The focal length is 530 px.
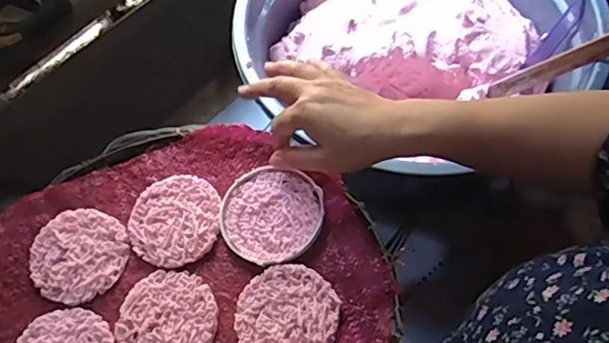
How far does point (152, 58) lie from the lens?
72.2 centimetres

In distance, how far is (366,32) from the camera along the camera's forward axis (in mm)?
687

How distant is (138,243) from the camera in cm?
45.0

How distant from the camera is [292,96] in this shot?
436 millimetres

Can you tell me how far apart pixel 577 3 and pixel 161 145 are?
493 mm

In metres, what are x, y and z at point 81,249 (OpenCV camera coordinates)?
(-0.189, 0.066, 0.448)

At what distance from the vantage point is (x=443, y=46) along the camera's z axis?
0.68m

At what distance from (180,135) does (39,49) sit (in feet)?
0.97

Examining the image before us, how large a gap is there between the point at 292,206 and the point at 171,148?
12.9 centimetres

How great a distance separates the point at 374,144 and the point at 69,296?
0.902 feet

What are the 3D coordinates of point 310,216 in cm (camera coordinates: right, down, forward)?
(0.5, 3.8, 44.6)

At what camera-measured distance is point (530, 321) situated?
324mm

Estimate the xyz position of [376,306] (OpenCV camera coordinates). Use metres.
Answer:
(0.057, 0.106, 0.415)

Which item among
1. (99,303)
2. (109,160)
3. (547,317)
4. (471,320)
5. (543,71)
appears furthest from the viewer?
(543,71)

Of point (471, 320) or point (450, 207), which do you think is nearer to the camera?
point (471, 320)

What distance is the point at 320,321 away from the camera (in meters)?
0.41

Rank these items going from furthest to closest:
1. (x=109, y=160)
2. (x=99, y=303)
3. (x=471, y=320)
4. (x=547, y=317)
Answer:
1. (x=109, y=160)
2. (x=99, y=303)
3. (x=471, y=320)
4. (x=547, y=317)

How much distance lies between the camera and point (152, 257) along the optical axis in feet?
1.46

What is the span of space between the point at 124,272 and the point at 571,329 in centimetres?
33.5

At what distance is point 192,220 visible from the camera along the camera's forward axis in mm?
454

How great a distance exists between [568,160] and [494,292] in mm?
108

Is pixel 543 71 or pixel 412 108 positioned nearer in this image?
pixel 412 108

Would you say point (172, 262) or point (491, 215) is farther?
point (491, 215)
